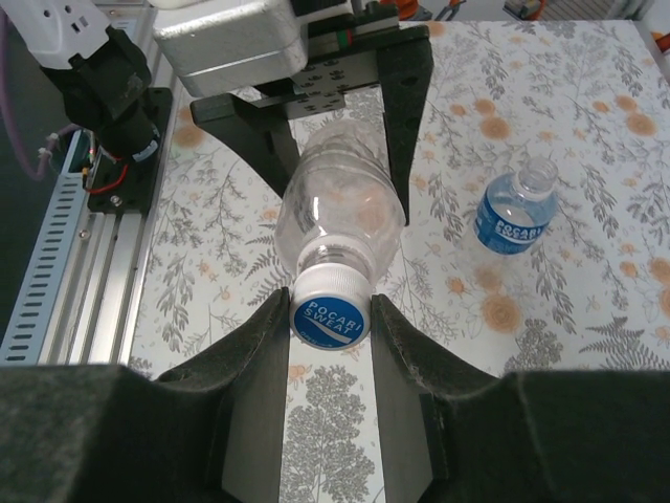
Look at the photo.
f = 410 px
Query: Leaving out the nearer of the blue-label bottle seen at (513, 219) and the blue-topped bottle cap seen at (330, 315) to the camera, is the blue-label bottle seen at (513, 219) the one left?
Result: yes
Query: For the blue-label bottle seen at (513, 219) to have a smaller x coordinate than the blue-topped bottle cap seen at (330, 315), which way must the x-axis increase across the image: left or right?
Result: left
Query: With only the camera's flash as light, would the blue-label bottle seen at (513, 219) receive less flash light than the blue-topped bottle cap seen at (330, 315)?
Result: yes
